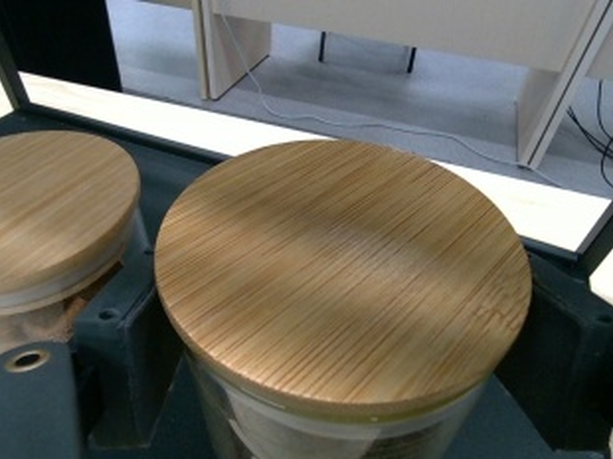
1. How wide do my fingers need to spread to hold the wooden lid at 345,281?
About 5.5 centimetres, judging by the image.
